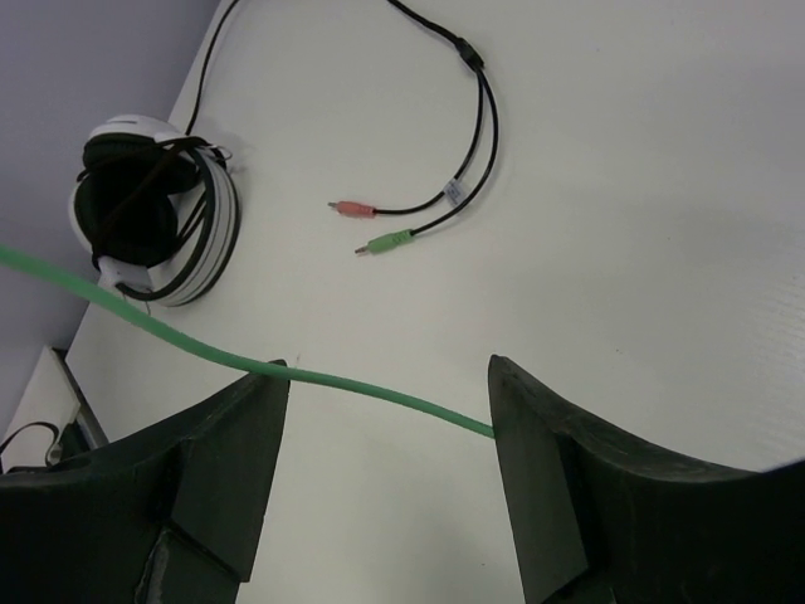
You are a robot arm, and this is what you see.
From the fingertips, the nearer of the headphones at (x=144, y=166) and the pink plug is the pink plug.
